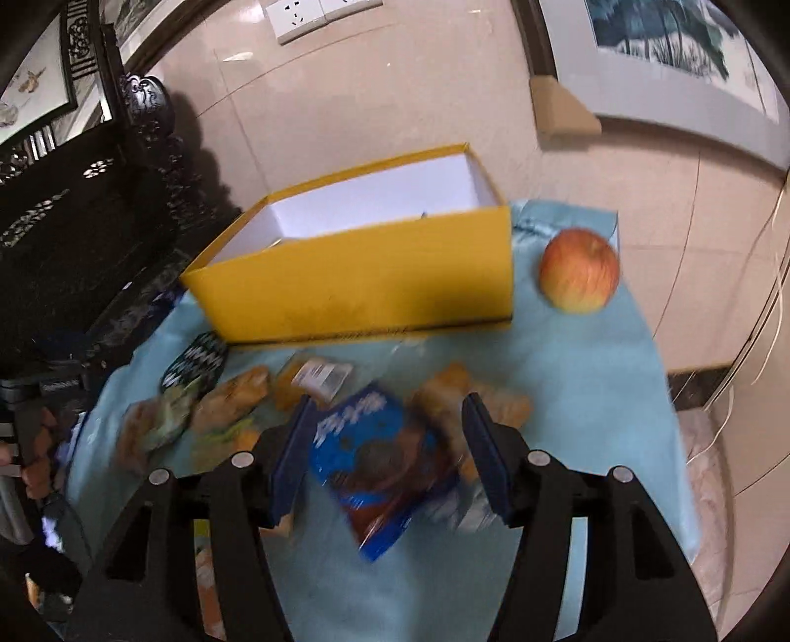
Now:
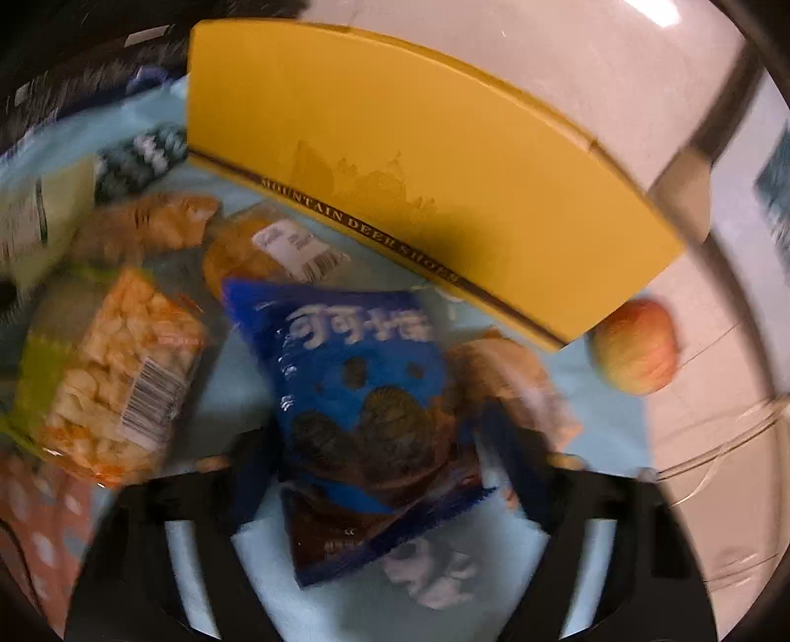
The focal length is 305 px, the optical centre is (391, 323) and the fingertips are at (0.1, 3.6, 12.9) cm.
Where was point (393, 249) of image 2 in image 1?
[370, 335]
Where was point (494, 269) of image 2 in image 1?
[429, 311]
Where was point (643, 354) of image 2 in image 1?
[569, 281]
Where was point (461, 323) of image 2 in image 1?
[431, 351]
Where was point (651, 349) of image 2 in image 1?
[572, 272]
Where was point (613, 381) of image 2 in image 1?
[572, 311]
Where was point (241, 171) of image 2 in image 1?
[265, 342]
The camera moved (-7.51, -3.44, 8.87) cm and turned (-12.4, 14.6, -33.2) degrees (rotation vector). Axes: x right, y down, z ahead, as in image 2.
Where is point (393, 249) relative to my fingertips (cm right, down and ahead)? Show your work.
In image 1: (370, 335)
Lens distortion: small
With the camera's turn undone = (370, 335) rotated by (12.4, -14.6, 33.2) degrees = (308, 233)
Parallax in x = 308 − 393 = -85 px
Pixels from centre = 308 − 391 = -83 px
Depth = (focal length × move right − pixels from centre × move ahead) / parallax = (305 × (-7.51) − (-83) × 8.87) / (-85) = (-2290.55 − (-736.21)) / (-85) = -1554.34 / (-85) = 18.3 cm
Right of the camera = (x − centre x) × depth / focal length = (393 − 391) × 18.3 / 305 = 0.1 cm
Down from the camera = (y − centre y) × depth / focal length = (249 − 323) × 18.3 / 305 = -4.4 cm
Offset = (right, down, depth) − fingertips = (0.1, -4.4, 18.3) − (0.1, 3.6, 12.9) = (0.0, -8.0, 5.4) cm
Between the fingers? no
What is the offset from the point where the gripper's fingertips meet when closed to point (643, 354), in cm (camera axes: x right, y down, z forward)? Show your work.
In image 1: (569, 281)
Lens distortion: too large to triangulate
Depth by eye ≈ 15.7 cm
Right of the camera ≈ 17.5 cm
Down from the camera ≈ 2.2 cm
Offset = (right, down, depth) − fingertips = (17.5, 2.2, 15.7) − (0.1, 3.6, 12.9) = (17.4, -1.4, 2.8) cm
Between the fingers? no
